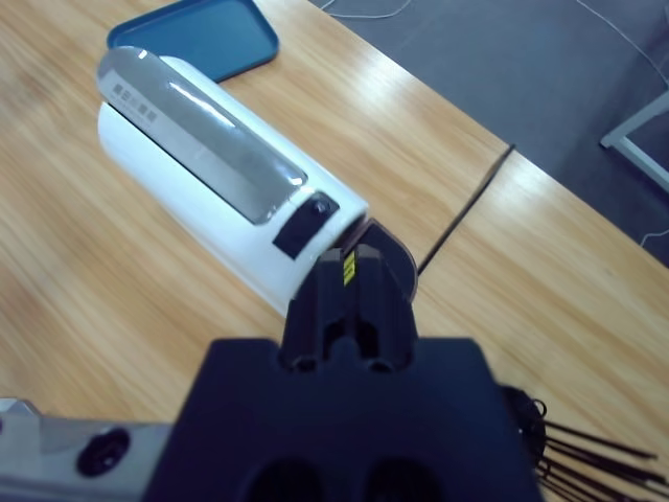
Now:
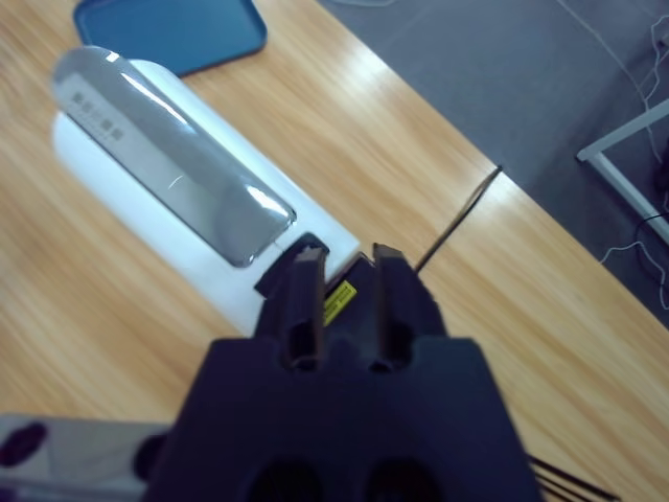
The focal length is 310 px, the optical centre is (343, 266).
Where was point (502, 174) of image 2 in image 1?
[515, 151]
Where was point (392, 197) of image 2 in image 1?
[405, 182]
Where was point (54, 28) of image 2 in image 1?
[90, 54]
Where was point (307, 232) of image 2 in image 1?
[318, 190]
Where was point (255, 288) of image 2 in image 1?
[274, 243]
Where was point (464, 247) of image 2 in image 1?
[481, 225]
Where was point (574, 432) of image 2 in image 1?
[612, 410]
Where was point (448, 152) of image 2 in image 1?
[459, 136]
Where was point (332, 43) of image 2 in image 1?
[341, 47]
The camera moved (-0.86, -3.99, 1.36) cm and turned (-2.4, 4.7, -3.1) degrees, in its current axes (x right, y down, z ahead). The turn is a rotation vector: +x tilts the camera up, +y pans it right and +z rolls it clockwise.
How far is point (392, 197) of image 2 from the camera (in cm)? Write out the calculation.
Same point in image 1: (405, 182)
Lens distortion: small
Corrected for the turn = (405, 182) rotated by (2.4, -4.7, 3.1) degrees = (384, 172)
Shift in y = 172 - 197 = -25 px
Pixels from centre = 172 - 266 = -94 px
Depth = (focal length * move down - pixels from centre * move ahead) / shift = (310 * (-3.99) - (-94) * 1.36) / (-25) = (-1236.9 - (-127.84)) / (-25) = -1109.06 / (-25) = 44.4 cm
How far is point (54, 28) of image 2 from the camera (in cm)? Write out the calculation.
Same point in image 1: (90, 54)
Lens distortion: too large to triangulate
Depth by eye ~ 40.6 cm
